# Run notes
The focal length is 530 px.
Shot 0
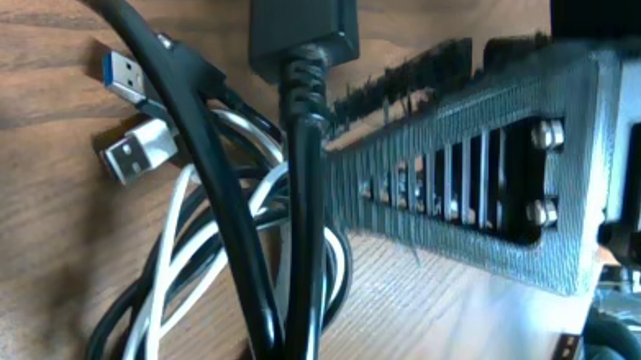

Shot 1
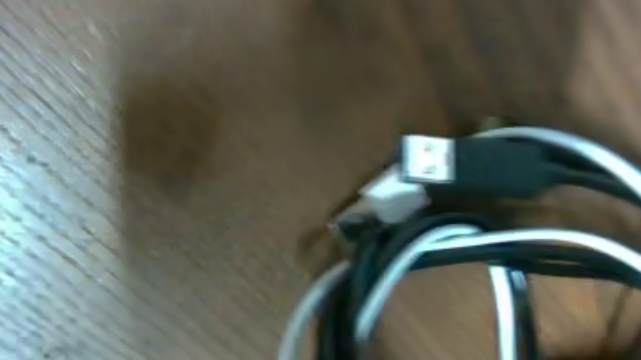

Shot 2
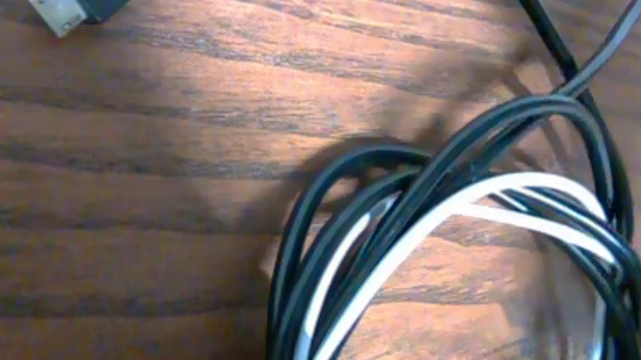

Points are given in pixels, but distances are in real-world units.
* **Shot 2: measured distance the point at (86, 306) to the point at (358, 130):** 66mm
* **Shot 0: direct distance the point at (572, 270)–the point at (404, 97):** 72mm
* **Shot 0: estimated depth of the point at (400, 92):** 174mm
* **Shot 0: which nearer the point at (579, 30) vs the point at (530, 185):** the point at (530, 185)
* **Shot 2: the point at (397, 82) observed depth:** 126mm
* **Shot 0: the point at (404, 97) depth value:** 175mm
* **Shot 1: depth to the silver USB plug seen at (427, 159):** 143mm
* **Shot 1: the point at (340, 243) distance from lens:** 153mm
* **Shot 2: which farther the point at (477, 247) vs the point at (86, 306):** the point at (477, 247)
